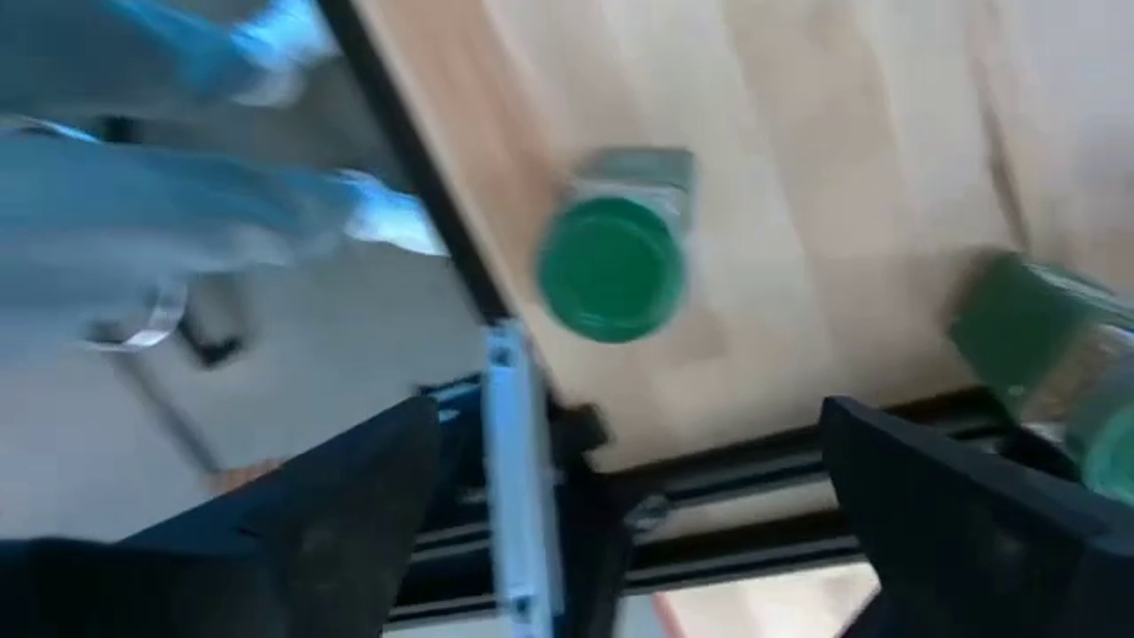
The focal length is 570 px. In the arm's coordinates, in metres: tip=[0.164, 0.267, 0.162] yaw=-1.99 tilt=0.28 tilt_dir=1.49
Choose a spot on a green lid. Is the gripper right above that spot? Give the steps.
Green lid: at (612, 263)
Where the gripper would land: (671, 297)
Gap right in the image ≈ -0.018 m
Gap up in the image ≈ 0.008 m
Image right, in the arm's axes = (cos(yaw), sin(yaw)) = (cos(-1.99), sin(-1.99)) = (-0.407, -0.913)
Image up, in the arm's axes = (-sin(yaw), cos(yaw)) = (0.913, -0.407)
Move = gap right · image right + gap up · image up = -0.018 · (-0.407, -0.913) + 0.008 · (0.913, -0.407) = (0.015, 0.013) m
Target = tip + move = (0.164, 0.267) + (0.015, 0.013) = (0.179, 0.280) m
Length of the move = √(0.015² + 0.013²) = 0.01985 m
Lined up (within 0.02 m)? 0.01985 < 0.02, so yes
